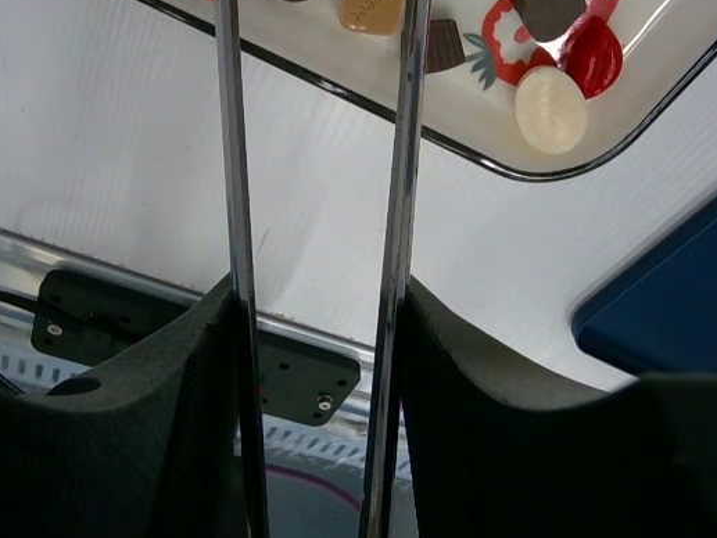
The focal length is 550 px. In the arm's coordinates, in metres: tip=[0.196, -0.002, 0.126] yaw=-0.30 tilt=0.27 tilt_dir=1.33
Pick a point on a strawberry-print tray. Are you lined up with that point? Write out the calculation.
Strawberry-print tray: pixel (468, 143)
Spot straight below the gripper: (324, 107)
Offset right in the image: about 0.064 m
Offset up in the image: about -0.012 m
Image right, in the arm's axes = (cos(yaw), sin(yaw)) = (cos(-0.30), sin(-0.30)) = (0.955, -0.296)
Image up, in the arm's axes = (-sin(yaw), cos(yaw)) = (0.296, 0.955)
Move = offset right * image right + offset up * image up = 0.064 * (0.955, -0.296) + (-0.012) * (0.296, 0.955) = (0.058, -0.030) m
Goal = tip + move = (0.196, -0.002) + (0.058, -0.030) = (0.254, -0.032) m
Length of the move = sqrt(0.058^2 + (-0.030)^2) = 0.065 m
Lined up (within 0.02 m)? 0.065 >= 0.02, so no
